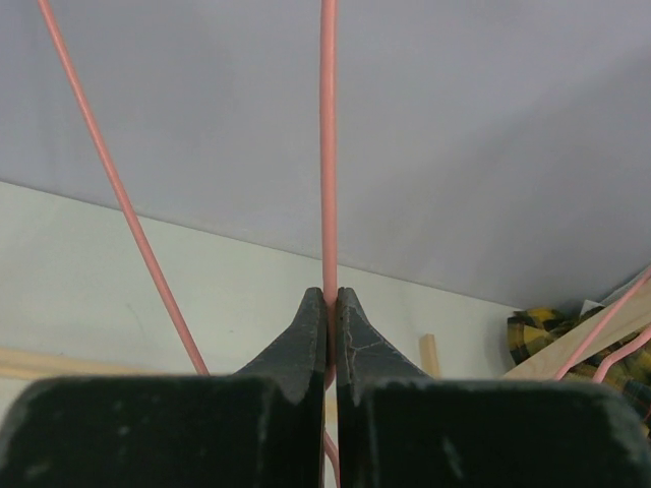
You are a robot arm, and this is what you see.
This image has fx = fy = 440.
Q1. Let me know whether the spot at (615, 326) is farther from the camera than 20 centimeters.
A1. Yes.

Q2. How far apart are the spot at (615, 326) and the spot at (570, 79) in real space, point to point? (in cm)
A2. 27.5

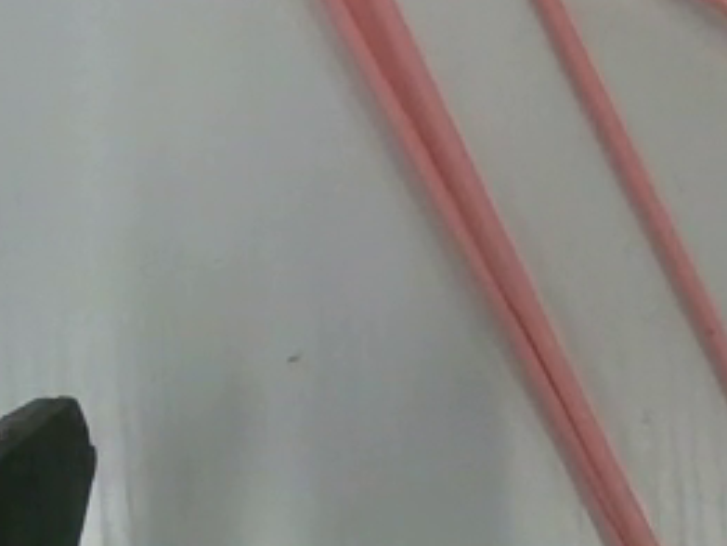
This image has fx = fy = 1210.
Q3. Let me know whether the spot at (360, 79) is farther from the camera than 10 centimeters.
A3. Yes.

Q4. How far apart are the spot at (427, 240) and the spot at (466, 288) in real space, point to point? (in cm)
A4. 1.2

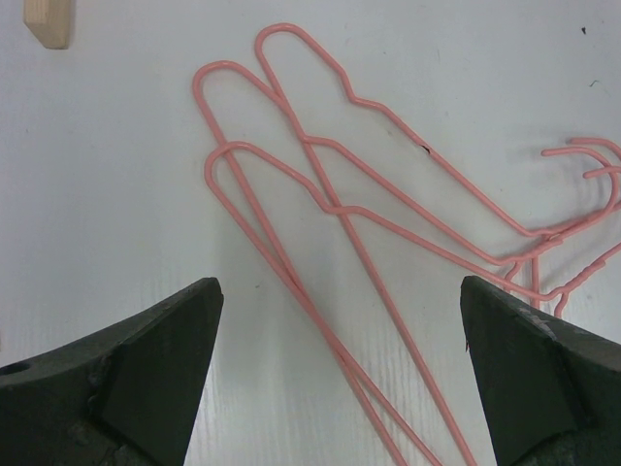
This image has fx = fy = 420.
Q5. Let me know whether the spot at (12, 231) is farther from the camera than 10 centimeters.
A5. Yes.

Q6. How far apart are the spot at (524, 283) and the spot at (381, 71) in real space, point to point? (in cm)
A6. 16.8

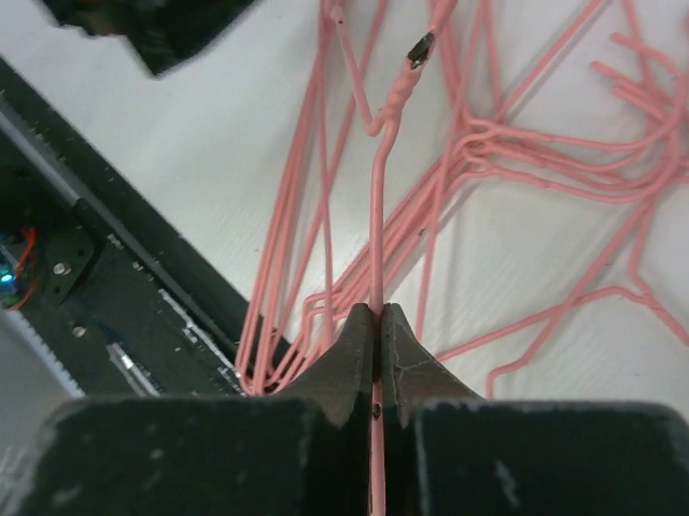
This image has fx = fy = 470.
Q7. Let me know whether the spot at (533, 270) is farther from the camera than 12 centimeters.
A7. Yes.

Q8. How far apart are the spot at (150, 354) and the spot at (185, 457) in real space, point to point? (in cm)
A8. 37.3

